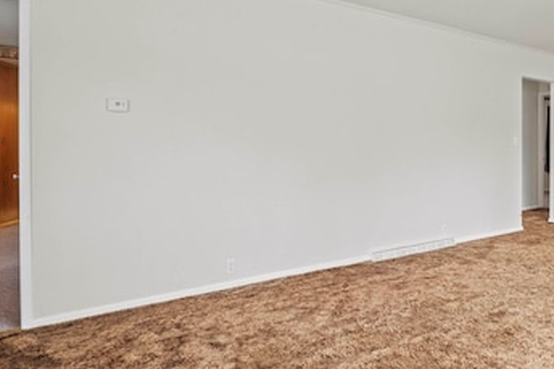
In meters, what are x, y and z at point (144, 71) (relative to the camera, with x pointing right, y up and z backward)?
(-0.97, 0.85, -3.33)

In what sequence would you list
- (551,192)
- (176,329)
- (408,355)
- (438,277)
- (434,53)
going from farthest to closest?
(551,192), (434,53), (438,277), (176,329), (408,355)

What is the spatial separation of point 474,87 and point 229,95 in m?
3.24

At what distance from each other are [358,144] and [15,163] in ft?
18.4

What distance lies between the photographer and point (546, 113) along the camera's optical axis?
7579 millimetres

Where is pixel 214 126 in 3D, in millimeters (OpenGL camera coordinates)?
(-484, 483, -3627)

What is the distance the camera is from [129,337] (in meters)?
2.97

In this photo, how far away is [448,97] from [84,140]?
383 centimetres

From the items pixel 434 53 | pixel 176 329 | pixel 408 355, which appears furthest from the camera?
pixel 434 53

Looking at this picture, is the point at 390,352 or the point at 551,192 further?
the point at 551,192

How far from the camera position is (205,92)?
356 cm

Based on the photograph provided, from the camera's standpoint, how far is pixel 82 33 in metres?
3.12

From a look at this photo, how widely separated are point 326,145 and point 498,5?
2194 millimetres

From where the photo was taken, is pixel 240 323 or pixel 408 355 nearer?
pixel 408 355

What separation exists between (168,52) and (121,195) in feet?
3.65

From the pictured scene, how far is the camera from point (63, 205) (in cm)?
318

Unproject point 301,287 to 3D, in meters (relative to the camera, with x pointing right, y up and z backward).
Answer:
(0.23, -0.82, -3.76)

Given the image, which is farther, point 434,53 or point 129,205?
point 434,53

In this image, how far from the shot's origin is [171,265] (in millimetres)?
3557

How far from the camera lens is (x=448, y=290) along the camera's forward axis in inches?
141

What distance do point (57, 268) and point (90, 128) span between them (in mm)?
952

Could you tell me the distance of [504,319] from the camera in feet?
9.80

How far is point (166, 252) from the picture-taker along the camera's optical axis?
11.6 feet
